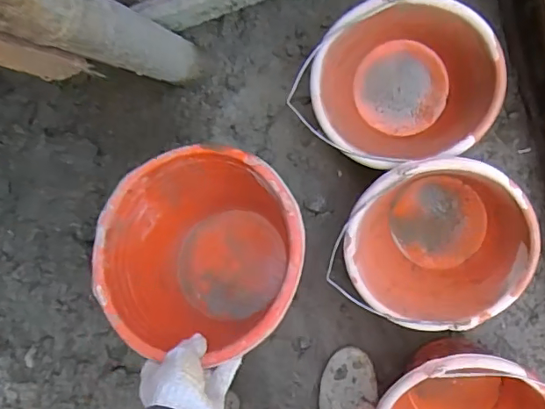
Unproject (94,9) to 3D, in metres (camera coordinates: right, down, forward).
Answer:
(-0.170, -0.189, 0.517)

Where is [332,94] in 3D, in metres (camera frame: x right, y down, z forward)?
(0.088, -0.161, 0.744)

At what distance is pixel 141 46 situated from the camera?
64.9cm

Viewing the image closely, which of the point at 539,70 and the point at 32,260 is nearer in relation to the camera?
the point at 539,70

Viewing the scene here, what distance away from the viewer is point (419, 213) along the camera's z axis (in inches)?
32.22

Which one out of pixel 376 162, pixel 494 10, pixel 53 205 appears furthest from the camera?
pixel 53 205

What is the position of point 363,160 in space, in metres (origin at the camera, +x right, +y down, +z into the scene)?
(0.128, -0.062, 0.705)

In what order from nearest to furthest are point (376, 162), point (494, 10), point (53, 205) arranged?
point (376, 162) < point (494, 10) < point (53, 205)

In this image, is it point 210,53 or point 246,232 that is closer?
point 246,232

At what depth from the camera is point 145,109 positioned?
34.71 inches

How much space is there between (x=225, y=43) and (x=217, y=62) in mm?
34

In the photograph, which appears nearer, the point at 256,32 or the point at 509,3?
the point at 509,3

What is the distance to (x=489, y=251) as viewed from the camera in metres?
0.815

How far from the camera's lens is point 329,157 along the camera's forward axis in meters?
0.856

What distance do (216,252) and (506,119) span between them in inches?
19.78

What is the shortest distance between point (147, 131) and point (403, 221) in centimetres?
45.1

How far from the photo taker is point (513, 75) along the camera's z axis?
30.89 inches

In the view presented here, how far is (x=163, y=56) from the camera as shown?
71.2cm

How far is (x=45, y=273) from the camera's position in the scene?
90.8cm

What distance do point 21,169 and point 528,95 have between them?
32.88 inches

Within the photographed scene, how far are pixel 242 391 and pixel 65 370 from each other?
297 mm

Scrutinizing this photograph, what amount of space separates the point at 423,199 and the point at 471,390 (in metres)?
0.330

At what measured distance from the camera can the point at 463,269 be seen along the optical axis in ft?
2.688
